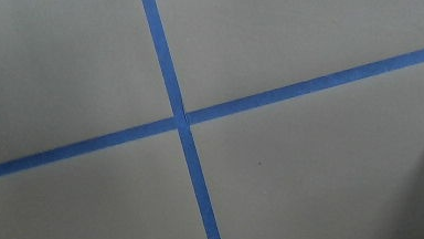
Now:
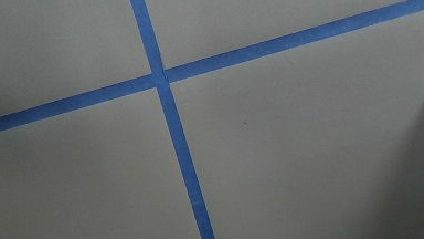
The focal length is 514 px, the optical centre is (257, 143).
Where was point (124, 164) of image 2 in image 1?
[145, 200]
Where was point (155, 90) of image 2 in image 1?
[176, 131]
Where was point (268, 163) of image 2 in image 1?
[281, 201]
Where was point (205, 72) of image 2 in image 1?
[223, 116]
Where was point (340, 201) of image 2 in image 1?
[348, 238]
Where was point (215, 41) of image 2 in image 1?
[233, 87]
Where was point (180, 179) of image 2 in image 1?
[198, 215]
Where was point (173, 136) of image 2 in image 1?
[192, 175]
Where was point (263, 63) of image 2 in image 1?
[277, 108]
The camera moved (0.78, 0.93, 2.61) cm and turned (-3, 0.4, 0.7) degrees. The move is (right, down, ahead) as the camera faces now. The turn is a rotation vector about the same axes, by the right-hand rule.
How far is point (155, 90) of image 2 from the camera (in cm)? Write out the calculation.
Same point in image 1: (176, 131)
Lens distortion: small
With the camera's turn undone = (176, 131) rotated by (3, -0.4, -0.7) degrees = (172, 105)
Parallax in x = 172 - 155 = 17 px
Pixels from centre = 172 - 257 = -85 px
Depth = (focal length × move right - pixels from centre × move ahead) / parallax = (514 × 0.78 - (-85) × 2.61) / 17 = (400.92 - (-221.85)) / 17 = 622.77 / 17 = 36.6 cm
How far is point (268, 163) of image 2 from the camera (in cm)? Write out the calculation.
Same point in image 1: (281, 201)
Lens distortion: small
With the camera's turn undone = (281, 201) rotated by (3, -0.4, -0.7) degrees = (278, 174)
Parallax in y = 174 - 163 = 11 px
Pixels from centre = 174 - 143 = 31 px
Depth = (focal length × move down - pixels from centre × move ahead) / parallax = (514 × 0.93 - 31 × 2.61) / 11 = (478.02 - 80.91) / 11 = 397.11 / 11 = 36.1 cm
